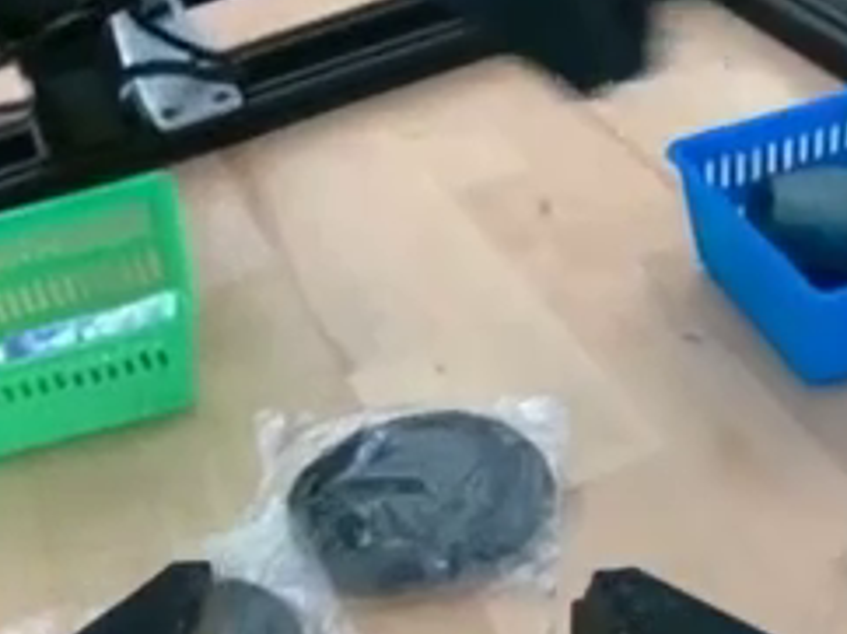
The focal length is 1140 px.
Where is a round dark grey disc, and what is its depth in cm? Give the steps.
Pixel: (421, 506)
Endpoints: (291, 524), (553, 480)
Size in the image = sqrt((553 - 291)**2 + (524 - 480)**2) = 266 px
Real size ~ 9.7 cm
Distance from the camera = focal length * real size / size in the image = 1140 * 9.7 / 266 = 41.6 cm
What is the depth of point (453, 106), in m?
0.622
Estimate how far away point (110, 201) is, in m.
0.516
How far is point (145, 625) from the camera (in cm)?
8.9
